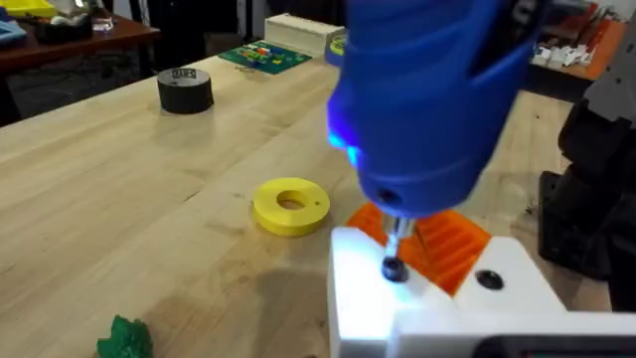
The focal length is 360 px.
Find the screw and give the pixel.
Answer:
(394, 268)

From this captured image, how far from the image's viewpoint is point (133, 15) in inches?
99.50

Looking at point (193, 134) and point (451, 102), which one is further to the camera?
point (193, 134)

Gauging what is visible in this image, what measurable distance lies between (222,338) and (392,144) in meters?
0.25

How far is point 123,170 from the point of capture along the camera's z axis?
18.15 inches

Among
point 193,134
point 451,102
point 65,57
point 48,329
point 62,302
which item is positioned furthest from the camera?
point 65,57

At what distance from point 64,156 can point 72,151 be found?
1.4cm

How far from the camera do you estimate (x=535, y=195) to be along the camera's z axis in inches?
20.11

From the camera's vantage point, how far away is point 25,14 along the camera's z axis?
4.062 ft

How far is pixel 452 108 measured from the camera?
0.10 metres

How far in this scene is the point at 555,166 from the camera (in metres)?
0.59

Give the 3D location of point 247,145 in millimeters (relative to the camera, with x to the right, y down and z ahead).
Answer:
(-100, -55, 540)

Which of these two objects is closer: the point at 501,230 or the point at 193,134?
the point at 501,230

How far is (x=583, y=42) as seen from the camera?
5.341 feet

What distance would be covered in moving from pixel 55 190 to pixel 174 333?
251 mm

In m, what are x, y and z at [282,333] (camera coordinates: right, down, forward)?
(-0.027, 0.127, 0.305)

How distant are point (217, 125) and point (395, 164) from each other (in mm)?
503

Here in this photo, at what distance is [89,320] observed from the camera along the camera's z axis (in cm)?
29.6
